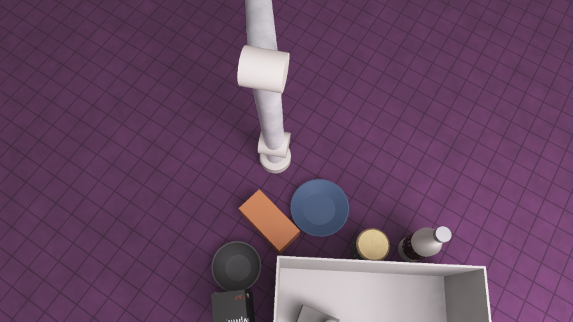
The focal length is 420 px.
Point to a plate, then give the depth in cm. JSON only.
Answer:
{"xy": [320, 207], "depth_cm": 106.6}

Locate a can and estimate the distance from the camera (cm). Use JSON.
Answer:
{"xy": [369, 245], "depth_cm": 93.1}

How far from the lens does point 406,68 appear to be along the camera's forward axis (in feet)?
3.950

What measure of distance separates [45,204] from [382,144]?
0.883m

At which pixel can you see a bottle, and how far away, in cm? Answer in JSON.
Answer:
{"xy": [423, 243], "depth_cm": 87.9}

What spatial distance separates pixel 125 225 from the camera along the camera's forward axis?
1055 millimetres

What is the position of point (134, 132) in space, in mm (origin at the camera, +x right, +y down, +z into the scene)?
(-409, -77, 1138)

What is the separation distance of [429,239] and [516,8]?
84.8 centimetres

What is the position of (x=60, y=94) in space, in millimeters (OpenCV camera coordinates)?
(-628, -184, 1174)

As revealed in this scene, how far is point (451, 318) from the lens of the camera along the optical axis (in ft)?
3.134

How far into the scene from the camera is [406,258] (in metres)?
1.006

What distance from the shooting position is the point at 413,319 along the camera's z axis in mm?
981

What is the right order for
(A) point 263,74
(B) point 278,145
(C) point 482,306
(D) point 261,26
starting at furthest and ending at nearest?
(B) point 278,145 → (C) point 482,306 → (D) point 261,26 → (A) point 263,74

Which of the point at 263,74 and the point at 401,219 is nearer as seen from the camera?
the point at 263,74

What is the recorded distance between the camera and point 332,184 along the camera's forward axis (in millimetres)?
1069

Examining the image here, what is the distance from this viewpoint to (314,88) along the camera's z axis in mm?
1183

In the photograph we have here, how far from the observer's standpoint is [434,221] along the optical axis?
3.477ft

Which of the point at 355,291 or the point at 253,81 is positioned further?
the point at 355,291

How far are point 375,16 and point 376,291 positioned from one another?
2.589ft

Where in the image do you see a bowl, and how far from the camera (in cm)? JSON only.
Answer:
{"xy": [236, 266], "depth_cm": 101.9}

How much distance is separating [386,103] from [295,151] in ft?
0.956
